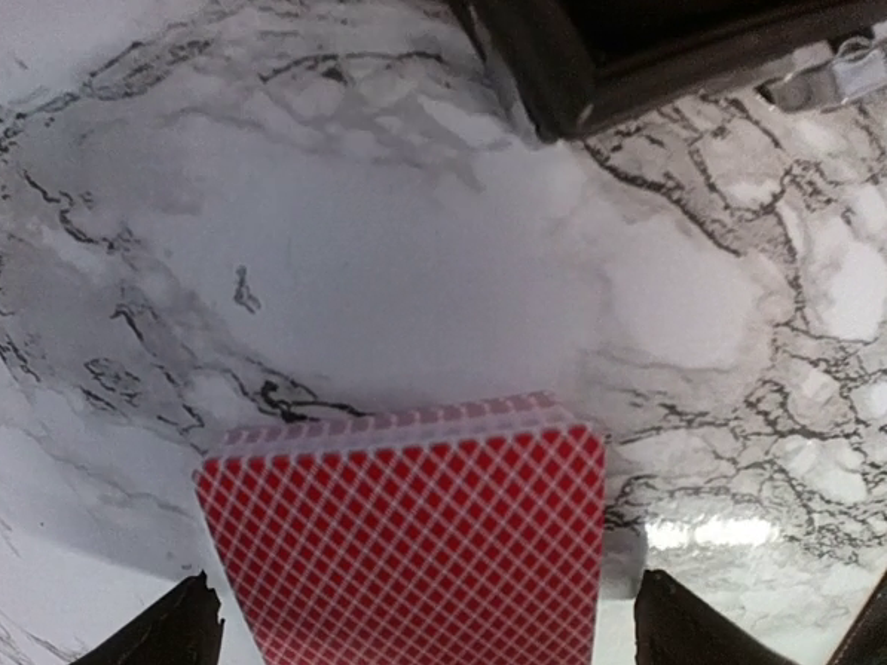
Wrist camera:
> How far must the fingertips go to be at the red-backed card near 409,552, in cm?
Around 2.9 centimeters
